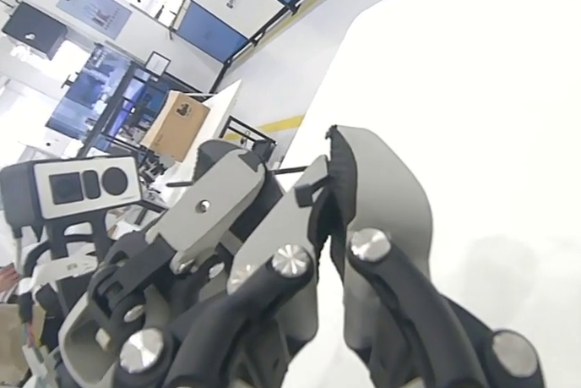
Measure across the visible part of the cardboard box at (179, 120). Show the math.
Physical size ~ 29.3 cm
Edge pixels: (160, 155), (192, 98)
Size in pixels = sqrt((192 - 160)**2 + (155 - 98)**2) = 65 px
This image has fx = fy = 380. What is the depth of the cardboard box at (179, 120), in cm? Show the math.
Distance from the camera = focal length * physical size / size in pixels = 380 * 29.3 / 65 = 171.3 cm
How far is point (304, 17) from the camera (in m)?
3.40
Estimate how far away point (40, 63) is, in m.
5.07
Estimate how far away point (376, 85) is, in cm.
50.8
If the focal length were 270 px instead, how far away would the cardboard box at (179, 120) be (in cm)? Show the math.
Distance from the camera = focal length * physical size / size in pixels = 270 * 29.3 / 65 = 121.7 cm
